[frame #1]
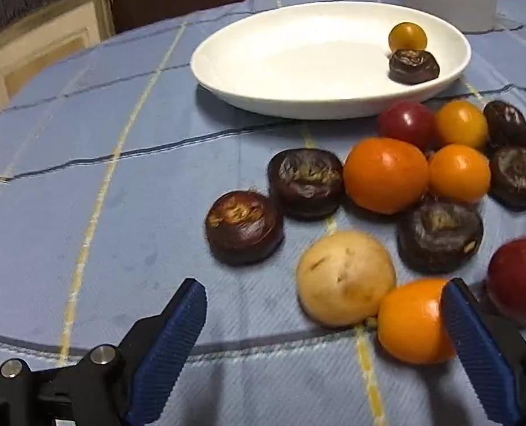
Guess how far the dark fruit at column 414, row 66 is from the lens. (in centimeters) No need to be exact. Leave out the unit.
25
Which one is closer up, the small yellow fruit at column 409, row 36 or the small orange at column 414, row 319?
small orange
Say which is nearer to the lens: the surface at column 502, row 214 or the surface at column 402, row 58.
surface at column 502, row 214
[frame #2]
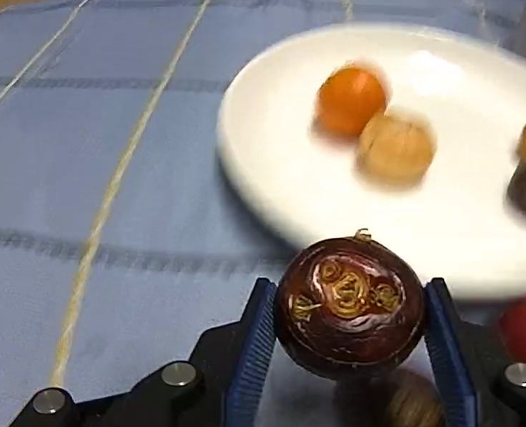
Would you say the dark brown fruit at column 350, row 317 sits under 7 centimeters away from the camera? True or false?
False.
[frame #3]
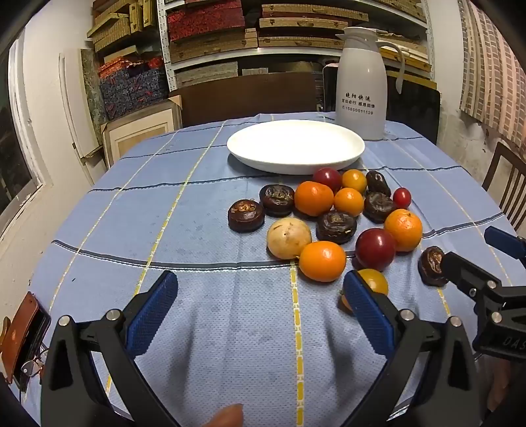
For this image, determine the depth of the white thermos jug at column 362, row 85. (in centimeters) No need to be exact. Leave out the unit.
35
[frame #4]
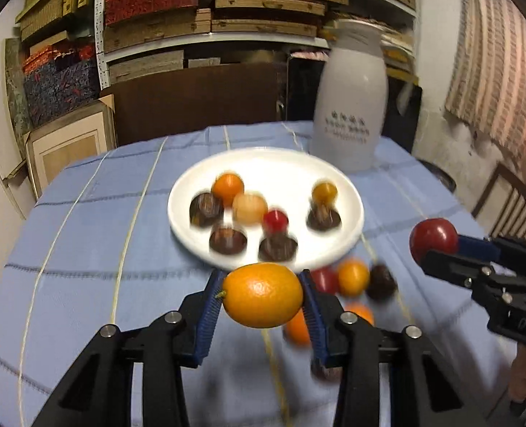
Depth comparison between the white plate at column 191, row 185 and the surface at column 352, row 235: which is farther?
white plate at column 191, row 185
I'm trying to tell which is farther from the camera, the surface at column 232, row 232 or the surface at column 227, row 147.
surface at column 227, row 147
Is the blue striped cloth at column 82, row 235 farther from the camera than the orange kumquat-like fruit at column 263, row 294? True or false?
True.
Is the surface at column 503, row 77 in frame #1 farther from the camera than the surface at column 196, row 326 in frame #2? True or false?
True.
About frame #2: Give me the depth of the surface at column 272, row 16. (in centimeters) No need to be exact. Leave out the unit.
42
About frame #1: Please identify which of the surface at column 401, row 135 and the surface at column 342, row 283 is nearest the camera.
surface at column 342, row 283
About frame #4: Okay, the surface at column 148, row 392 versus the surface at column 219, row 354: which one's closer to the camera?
surface at column 148, row 392
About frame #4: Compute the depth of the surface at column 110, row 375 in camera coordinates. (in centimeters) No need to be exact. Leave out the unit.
4
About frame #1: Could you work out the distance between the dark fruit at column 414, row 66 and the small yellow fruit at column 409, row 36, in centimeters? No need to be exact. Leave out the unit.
5
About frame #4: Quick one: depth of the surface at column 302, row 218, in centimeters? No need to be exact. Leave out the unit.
30
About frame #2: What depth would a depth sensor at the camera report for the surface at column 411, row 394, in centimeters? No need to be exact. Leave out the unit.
15
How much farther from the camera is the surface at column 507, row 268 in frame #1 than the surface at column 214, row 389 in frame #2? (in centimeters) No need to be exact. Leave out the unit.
4
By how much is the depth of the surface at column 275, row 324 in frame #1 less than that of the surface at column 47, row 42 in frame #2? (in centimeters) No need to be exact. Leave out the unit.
25
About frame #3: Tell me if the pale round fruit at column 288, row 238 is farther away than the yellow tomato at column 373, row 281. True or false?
True.
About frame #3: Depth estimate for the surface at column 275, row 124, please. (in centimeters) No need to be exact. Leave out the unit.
45
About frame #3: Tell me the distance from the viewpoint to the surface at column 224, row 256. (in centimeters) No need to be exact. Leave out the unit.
20
